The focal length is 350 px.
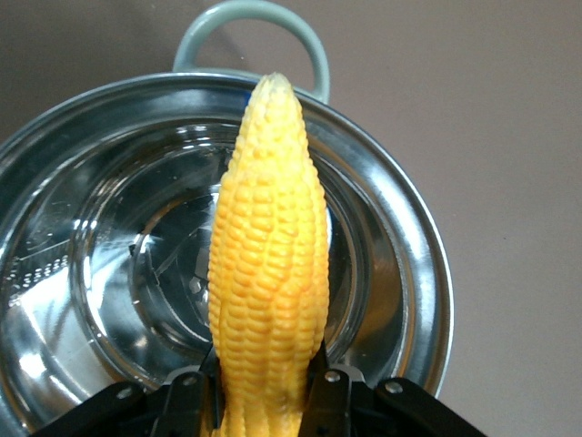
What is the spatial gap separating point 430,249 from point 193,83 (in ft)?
0.396

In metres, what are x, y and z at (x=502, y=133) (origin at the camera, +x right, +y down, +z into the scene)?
(0.180, -0.074, 0.300)

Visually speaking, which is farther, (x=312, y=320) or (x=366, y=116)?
(x=366, y=116)

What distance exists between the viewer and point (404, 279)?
15.7 cm

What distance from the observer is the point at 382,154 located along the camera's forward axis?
0.143 metres

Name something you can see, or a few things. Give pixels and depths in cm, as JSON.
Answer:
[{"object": "corn", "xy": [269, 247], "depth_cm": 10.9}]

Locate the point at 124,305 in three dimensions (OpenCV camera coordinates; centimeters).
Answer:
(-10.8, 5.5, 22.4)

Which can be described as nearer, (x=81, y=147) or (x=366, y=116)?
(x=81, y=147)

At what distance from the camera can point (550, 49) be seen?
292 millimetres

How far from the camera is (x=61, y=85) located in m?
0.260

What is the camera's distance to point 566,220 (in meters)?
0.319

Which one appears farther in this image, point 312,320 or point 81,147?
point 81,147

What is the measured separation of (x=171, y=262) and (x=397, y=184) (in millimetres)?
164

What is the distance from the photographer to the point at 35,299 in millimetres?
173

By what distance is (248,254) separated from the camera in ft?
0.360

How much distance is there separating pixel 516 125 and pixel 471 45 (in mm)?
78

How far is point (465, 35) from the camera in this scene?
0.930 ft

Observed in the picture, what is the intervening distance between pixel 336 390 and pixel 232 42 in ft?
0.835
